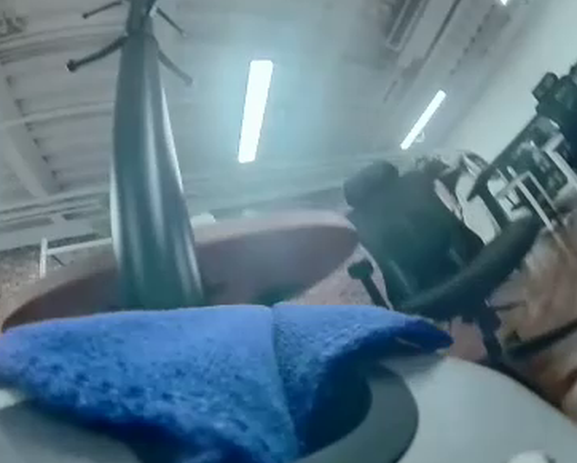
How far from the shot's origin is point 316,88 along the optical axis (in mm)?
2580

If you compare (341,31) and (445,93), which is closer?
(341,31)

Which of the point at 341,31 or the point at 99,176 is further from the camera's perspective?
the point at 99,176

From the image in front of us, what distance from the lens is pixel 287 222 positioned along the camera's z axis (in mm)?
350

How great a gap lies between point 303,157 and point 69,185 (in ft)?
11.822

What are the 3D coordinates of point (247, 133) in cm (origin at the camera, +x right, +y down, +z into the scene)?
(-41.2, -99.3, 228.5)

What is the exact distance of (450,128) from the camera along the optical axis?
13.531ft

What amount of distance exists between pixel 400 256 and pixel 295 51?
8.007 ft

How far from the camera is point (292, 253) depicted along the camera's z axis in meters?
0.469

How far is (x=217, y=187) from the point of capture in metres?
3.162

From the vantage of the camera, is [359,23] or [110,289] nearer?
[110,289]

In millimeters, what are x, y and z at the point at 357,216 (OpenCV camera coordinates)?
(389, -80, 1324)

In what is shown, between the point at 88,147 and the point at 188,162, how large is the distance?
4.272ft

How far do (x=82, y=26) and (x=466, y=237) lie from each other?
9.854ft

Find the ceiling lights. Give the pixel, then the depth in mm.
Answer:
[257, 110], 2079 mm

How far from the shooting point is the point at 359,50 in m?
2.499

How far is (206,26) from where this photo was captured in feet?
5.391

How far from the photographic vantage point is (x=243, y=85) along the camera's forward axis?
237.9 cm
